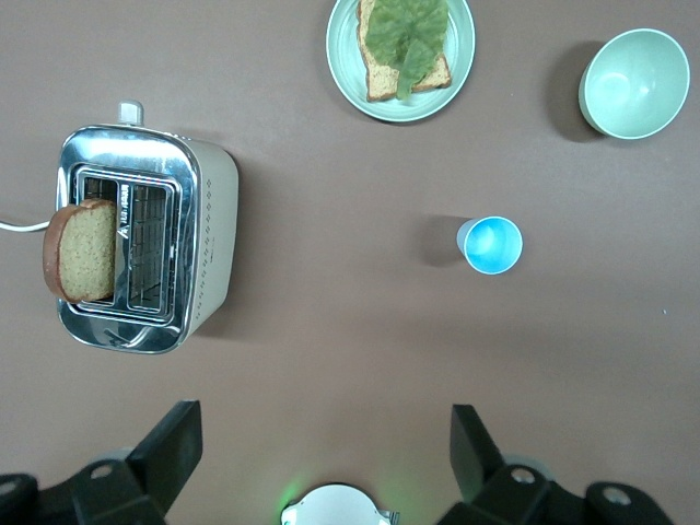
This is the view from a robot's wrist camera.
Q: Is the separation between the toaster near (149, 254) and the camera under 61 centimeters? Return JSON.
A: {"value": true}
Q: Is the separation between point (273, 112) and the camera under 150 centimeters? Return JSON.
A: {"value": true}
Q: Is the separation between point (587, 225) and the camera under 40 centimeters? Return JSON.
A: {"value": false}
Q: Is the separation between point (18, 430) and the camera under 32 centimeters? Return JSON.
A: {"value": false}
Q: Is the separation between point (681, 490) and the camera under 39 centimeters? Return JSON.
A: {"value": false}
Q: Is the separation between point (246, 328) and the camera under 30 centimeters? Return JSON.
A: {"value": false}
